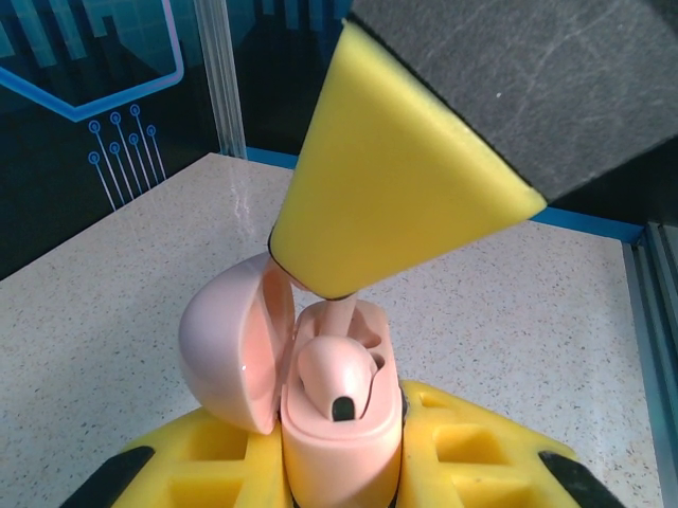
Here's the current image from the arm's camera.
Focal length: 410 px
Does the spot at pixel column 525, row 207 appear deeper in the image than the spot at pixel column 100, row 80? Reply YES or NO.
NO

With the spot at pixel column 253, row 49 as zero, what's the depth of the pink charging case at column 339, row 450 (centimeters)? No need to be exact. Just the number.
-65

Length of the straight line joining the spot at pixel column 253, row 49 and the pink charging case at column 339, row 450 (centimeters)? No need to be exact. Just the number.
77

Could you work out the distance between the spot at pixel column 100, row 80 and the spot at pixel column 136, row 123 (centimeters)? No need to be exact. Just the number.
8

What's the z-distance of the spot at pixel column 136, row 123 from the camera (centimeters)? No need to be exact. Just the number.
63

